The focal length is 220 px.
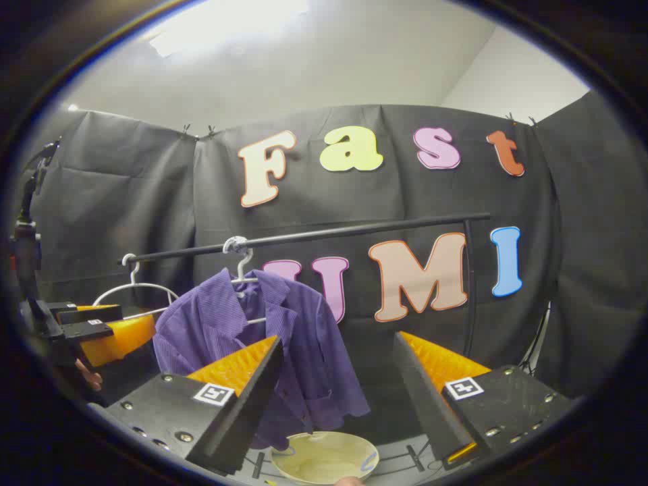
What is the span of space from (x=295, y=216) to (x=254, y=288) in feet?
1.314

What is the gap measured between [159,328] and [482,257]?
0.937 m

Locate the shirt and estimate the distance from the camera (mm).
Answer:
(314, 351), 440 mm

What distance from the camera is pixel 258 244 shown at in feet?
1.297

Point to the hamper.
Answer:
[322, 457]

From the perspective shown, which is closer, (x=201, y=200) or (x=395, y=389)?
(x=395, y=389)

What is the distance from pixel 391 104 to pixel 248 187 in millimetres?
767

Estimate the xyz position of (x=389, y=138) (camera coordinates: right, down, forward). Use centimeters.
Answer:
(25.7, -47.7, 74.5)

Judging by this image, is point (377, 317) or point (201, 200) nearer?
point (377, 317)

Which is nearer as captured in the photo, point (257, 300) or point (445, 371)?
point (445, 371)

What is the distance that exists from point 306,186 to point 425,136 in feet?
1.800

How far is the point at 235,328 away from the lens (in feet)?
1.080

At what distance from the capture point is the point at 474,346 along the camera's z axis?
590 mm

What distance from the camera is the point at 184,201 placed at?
2.474ft

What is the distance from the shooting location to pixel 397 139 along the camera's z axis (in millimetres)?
741

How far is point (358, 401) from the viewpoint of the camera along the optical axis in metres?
0.451

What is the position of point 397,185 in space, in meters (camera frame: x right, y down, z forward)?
(0.259, -0.232, 0.715)

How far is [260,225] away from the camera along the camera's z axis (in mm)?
787

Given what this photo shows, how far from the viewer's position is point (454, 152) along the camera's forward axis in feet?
2.269
